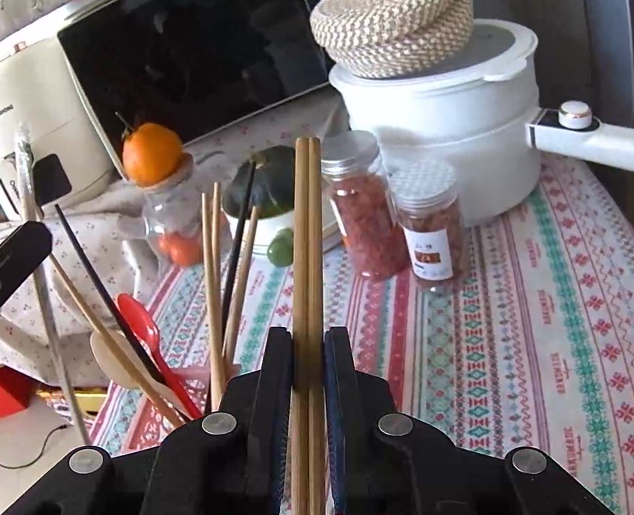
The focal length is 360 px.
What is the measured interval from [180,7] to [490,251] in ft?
1.64

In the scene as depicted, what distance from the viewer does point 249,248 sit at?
273mm

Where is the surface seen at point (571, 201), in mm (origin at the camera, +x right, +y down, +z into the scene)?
(295, -60, 431)

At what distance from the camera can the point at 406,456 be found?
0.07 metres

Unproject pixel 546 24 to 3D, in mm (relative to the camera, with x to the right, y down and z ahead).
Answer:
(321, -315, 467)

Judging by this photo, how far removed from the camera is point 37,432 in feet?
3.66

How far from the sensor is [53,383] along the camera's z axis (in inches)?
28.45

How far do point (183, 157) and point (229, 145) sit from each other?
13.5 cm

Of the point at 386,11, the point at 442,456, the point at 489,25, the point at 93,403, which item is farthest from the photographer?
the point at 93,403

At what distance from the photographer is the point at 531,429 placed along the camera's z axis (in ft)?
0.90

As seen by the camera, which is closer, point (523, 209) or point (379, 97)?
point (379, 97)

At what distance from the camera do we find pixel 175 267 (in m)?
0.58

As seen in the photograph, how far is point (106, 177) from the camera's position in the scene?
0.68m

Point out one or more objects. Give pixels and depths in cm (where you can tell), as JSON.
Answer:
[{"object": "patterned tablecloth", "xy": [513, 326], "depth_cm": 34.9}, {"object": "pink utensil basket", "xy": [187, 382]}, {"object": "red spoon", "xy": [140, 318], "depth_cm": 28.9}]

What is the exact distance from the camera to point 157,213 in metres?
0.54

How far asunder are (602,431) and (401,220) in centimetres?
24.6

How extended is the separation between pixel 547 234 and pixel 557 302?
95 mm

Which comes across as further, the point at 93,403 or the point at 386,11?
the point at 93,403
